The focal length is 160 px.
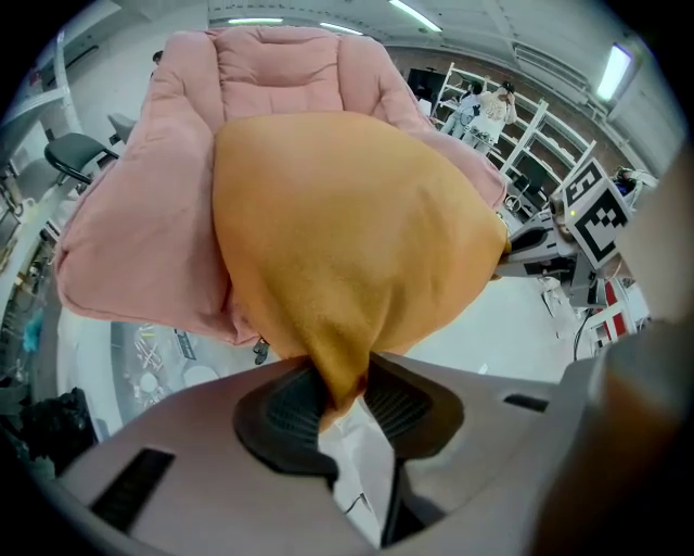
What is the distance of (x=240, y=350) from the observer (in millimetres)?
507

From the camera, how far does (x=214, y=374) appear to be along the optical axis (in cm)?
43.9
